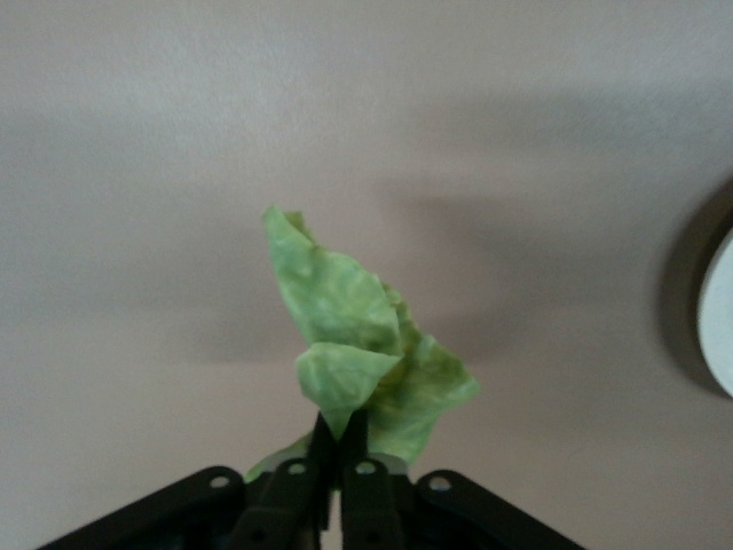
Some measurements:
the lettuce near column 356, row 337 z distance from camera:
5.7 inches.
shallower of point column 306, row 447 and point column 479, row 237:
Point column 306, row 447.
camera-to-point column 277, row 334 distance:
13.3 inches.
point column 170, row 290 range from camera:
13.0 inches.
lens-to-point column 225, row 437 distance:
14.8 inches.
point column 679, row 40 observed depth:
10.0 inches.
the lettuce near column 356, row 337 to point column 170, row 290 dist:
9.3 inches.
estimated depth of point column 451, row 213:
11.7 inches.
